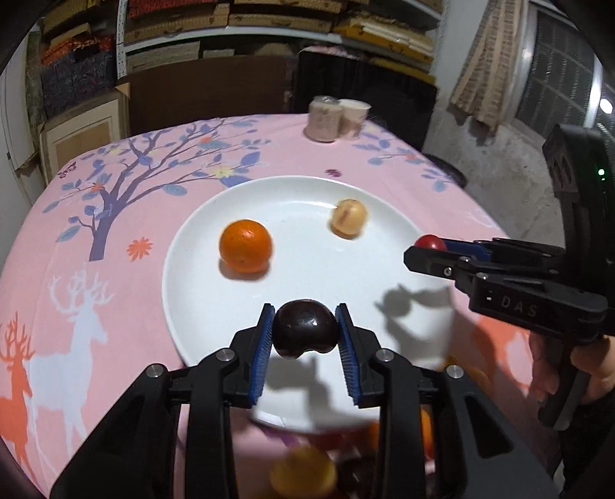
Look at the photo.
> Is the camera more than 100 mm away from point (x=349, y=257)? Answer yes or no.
yes
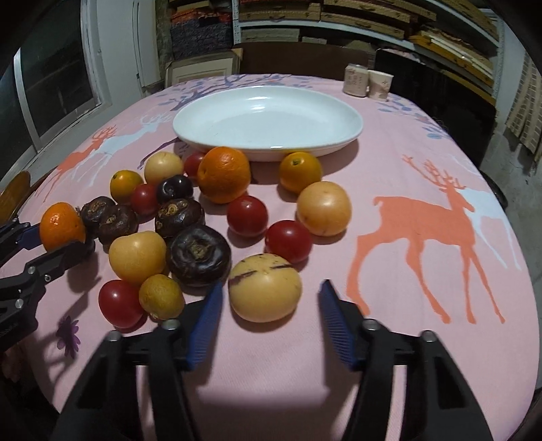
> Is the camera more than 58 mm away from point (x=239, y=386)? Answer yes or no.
yes
